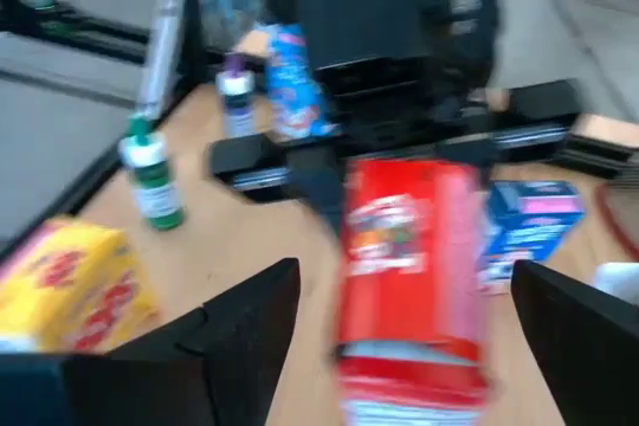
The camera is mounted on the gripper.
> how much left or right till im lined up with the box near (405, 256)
left: 0.2 centimeters
